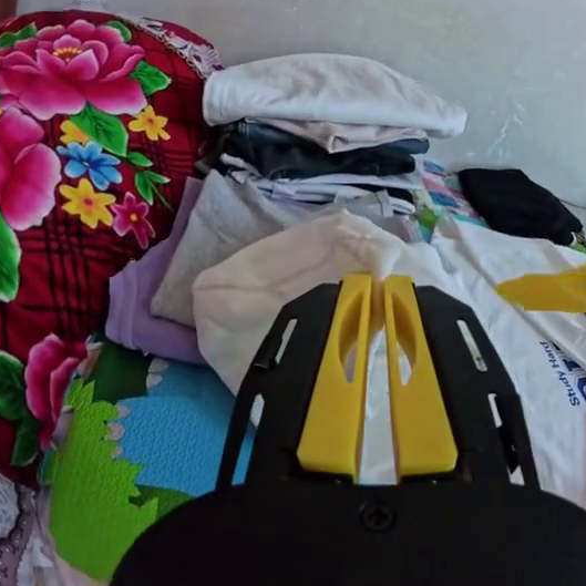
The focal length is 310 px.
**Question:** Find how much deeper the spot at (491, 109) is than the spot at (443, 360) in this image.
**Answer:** By about 60.9 cm.

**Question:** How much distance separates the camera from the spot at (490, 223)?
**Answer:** Its depth is about 62.6 cm.

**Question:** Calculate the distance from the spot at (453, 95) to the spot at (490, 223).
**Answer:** I'd say 40.4 cm.

